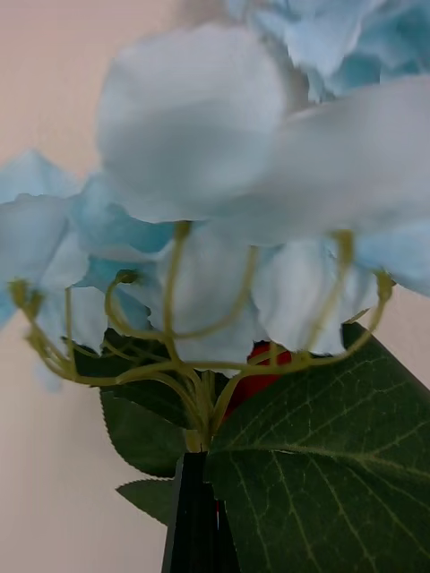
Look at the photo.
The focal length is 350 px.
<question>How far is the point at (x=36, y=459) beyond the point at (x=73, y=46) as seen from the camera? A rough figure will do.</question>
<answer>4 cm</answer>
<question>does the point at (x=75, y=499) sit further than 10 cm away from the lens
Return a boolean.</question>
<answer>true</answer>
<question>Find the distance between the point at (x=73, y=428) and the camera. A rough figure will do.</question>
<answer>24 cm</answer>
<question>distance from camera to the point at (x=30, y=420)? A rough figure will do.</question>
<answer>25 cm</answer>
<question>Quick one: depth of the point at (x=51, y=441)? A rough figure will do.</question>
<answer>25 cm</answer>
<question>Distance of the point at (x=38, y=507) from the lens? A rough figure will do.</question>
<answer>26 cm</answer>
